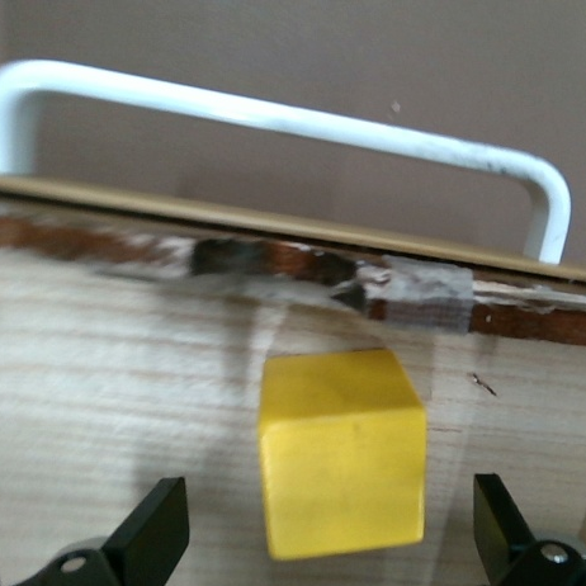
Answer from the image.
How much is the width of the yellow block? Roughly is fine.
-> 2 inches.
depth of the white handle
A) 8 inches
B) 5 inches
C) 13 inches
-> B)
